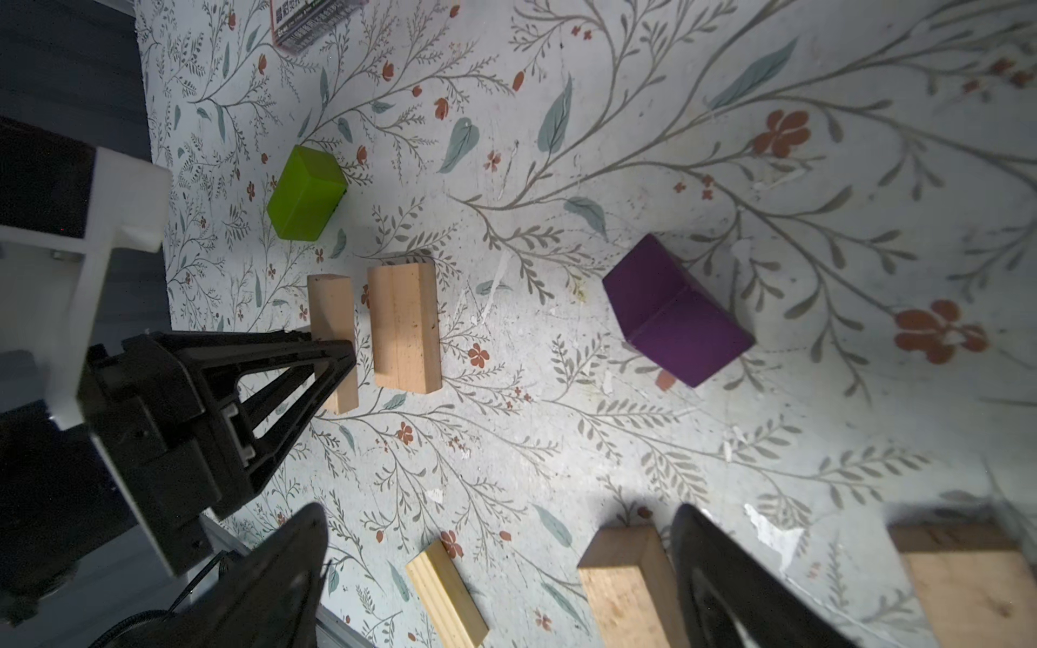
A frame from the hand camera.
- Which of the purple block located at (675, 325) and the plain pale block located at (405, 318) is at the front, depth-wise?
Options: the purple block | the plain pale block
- the purple block
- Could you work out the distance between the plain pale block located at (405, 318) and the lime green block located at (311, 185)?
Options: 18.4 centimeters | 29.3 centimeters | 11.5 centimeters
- 11.5 centimeters
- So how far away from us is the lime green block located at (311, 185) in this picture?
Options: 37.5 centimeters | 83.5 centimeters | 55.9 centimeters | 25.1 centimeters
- 25.1 centimeters
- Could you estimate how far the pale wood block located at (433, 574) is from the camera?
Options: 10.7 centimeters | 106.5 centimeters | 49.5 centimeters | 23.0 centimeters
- 23.0 centimeters
